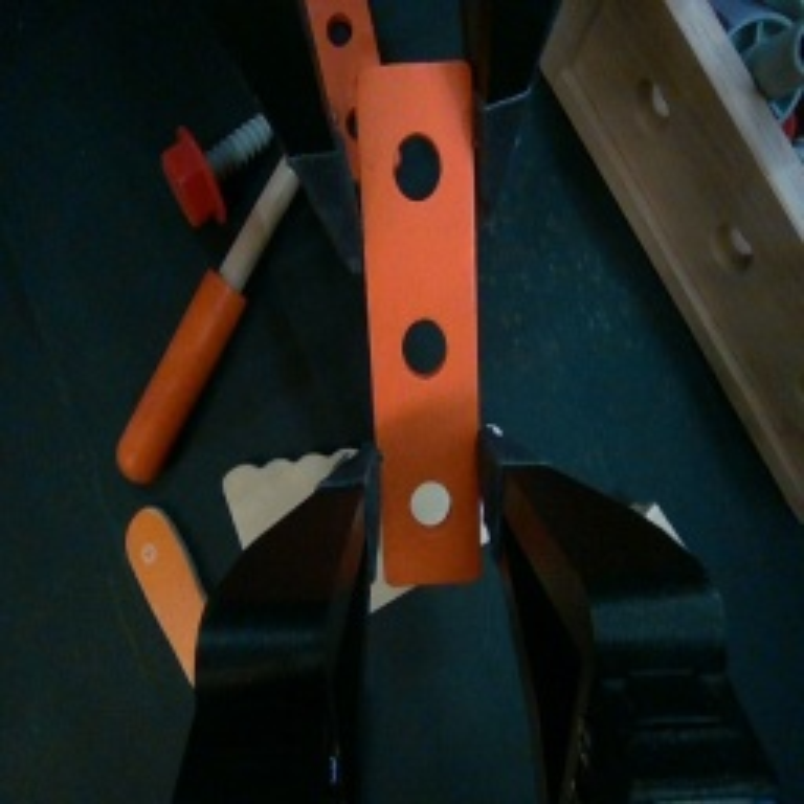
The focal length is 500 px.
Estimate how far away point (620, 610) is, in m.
0.07
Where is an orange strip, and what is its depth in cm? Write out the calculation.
Location: (419, 255)
Opposite edges: (371, 325), (474, 321)
Apparent span = sqrt((474 - 371)^2 + (325 - 321)^2) = 103 px
True span: about 2.8 cm
Distance from the camera = focal length * true span / apparent span = 500 * 2.8 / 103 = 13.6 cm
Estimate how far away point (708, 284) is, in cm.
20.5
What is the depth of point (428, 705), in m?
0.21
